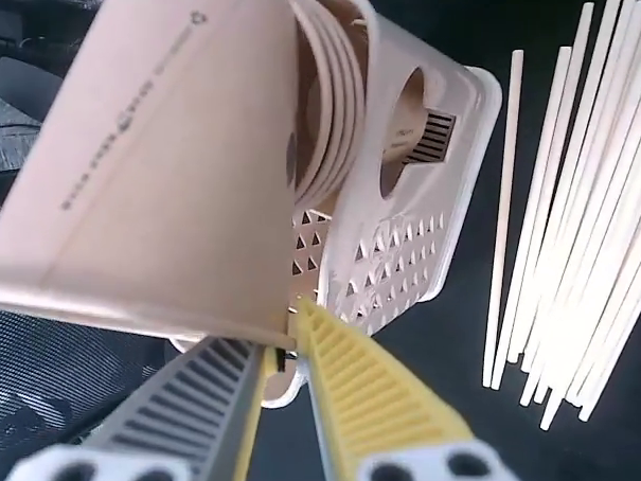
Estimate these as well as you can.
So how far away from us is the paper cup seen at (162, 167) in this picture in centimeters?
about 9.6 cm
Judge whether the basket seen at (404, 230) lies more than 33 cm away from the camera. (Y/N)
N
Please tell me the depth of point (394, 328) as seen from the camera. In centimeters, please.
about 32.8 cm
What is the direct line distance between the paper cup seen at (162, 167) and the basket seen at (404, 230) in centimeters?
about 14.3 cm
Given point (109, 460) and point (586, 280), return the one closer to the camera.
point (109, 460)
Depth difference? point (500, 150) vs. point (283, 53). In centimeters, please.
about 15.7 cm
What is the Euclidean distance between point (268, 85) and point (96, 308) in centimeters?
about 6.2 cm
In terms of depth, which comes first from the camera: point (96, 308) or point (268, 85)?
point (96, 308)
